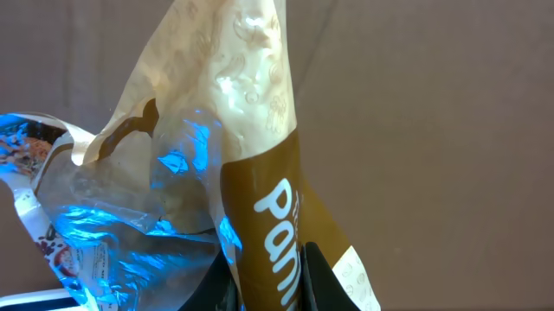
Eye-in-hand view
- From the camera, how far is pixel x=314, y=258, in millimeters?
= 78
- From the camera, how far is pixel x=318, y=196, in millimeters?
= 269
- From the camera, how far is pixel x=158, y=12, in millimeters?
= 168
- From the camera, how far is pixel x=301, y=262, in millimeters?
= 83
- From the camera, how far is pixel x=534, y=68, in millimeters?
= 247
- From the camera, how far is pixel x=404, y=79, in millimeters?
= 225
